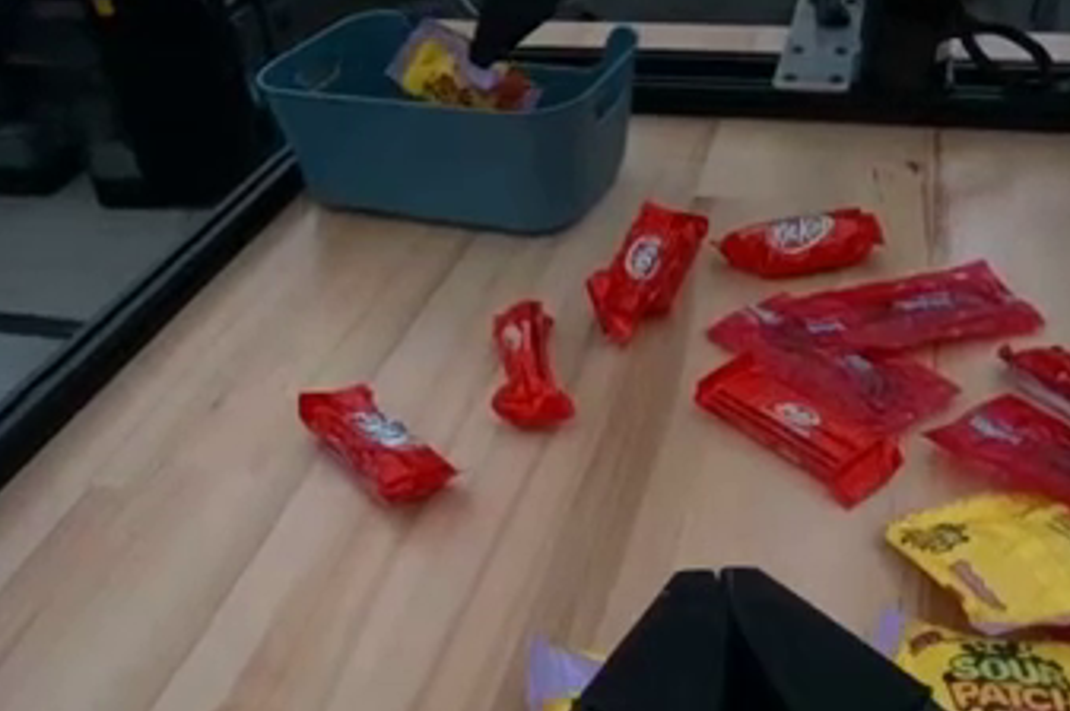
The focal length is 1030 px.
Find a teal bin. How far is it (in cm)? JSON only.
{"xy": [398, 157], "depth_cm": 57.0}
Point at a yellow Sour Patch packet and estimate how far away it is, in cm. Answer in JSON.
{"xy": [1033, 572], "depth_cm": 35.0}
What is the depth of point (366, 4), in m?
3.305
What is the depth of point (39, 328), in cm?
209.2
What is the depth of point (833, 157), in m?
0.638
